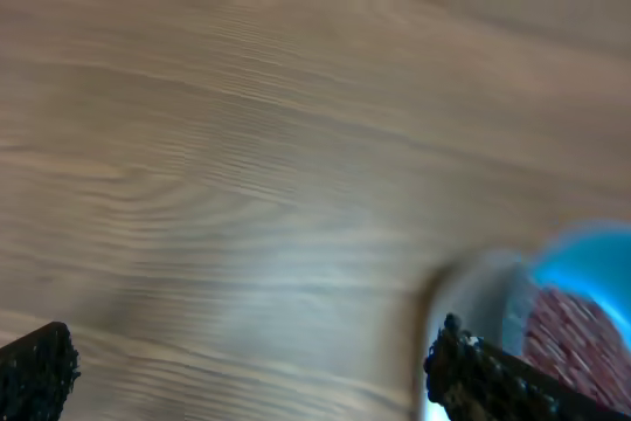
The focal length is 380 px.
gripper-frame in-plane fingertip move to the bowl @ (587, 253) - right by 8.4 in, down by 2.4 in
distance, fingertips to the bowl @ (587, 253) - 10.3 in
